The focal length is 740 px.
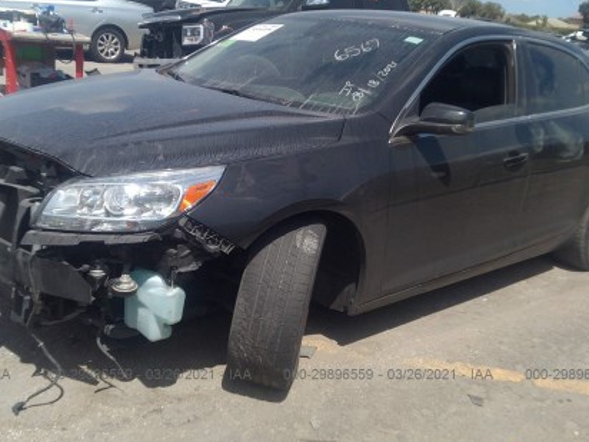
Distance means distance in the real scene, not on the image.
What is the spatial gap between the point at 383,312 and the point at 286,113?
1.48 metres

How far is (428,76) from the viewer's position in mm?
3800

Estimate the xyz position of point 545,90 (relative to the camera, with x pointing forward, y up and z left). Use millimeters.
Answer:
(4625, 814, -1566)

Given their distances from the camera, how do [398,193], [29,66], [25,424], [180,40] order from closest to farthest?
[25,424] < [398,193] < [29,66] < [180,40]

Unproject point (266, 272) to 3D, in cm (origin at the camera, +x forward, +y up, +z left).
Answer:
(320, -22, 12)

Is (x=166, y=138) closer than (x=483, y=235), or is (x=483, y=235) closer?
(x=166, y=138)

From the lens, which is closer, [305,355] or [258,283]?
[258,283]

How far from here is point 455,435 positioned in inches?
130

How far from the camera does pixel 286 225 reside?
3.26 m

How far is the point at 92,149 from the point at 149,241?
1.50ft

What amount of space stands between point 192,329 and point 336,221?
1061 mm

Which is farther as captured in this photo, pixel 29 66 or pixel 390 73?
pixel 29 66

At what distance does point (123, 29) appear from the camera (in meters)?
13.8

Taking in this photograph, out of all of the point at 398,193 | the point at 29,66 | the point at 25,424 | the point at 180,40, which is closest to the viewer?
the point at 25,424

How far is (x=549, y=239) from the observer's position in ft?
16.0

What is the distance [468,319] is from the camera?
14.7 ft

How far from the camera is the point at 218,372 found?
355 centimetres

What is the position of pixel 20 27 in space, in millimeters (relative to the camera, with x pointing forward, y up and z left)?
(7800, 2078, 2948)

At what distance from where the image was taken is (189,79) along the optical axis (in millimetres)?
4334

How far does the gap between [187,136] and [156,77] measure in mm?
1397

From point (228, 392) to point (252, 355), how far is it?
282 mm

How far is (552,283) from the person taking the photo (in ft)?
17.1

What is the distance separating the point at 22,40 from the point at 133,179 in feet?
17.4
